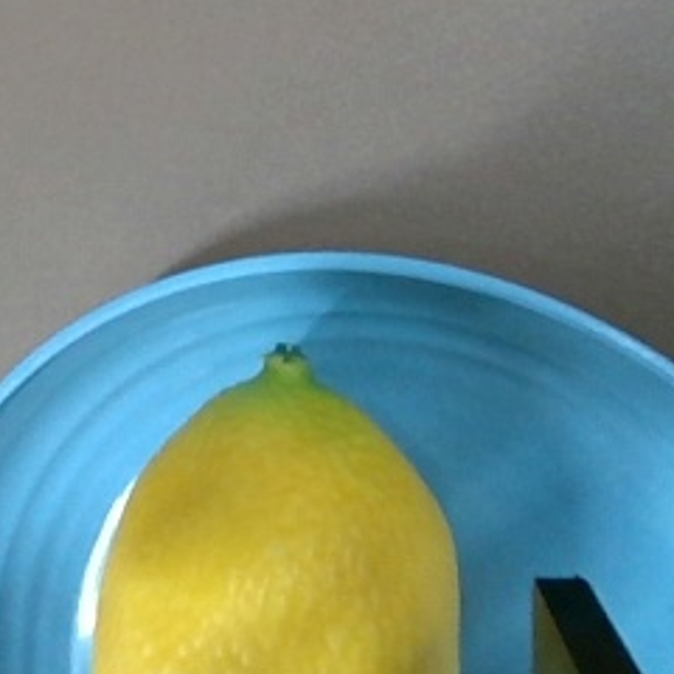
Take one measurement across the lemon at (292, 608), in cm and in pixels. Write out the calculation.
Real size: about 5.5 cm
Opposite edges: (96, 608), (459, 608)
Size in pixels = 459 - 96 = 363 px
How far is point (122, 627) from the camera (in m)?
0.159
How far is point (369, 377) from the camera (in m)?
0.201
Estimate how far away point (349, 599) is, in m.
0.152
